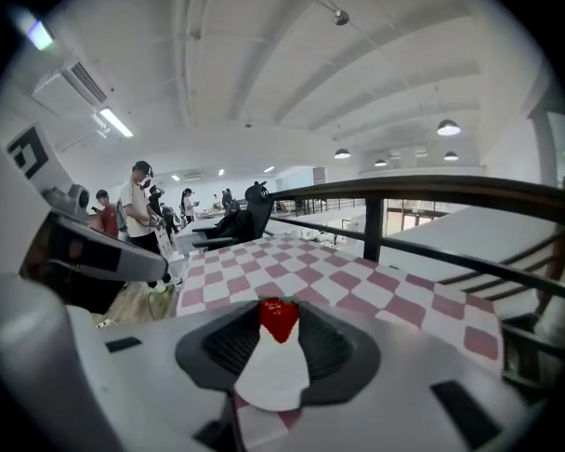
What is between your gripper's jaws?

A red strawberry is between the jaws.

What is the depth value of the strawberry @ 280,318, in centimetres? A rough figure will do. Answer in a sentence.

It's roughly 10 cm from the lens.

Please report the distance between the lens and pixel 264,135. Give it in centimetres. A rough figure will do. Tell me briefly.

Roughly 375 cm from the viewpoint.

How far is pixel 264,135 away from the strawberry @ 280,318, in centimetres? A rough figure will do. Tell me briefly.

roughly 461 cm

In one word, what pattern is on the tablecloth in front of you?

Checkered

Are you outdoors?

No, this is indoors.

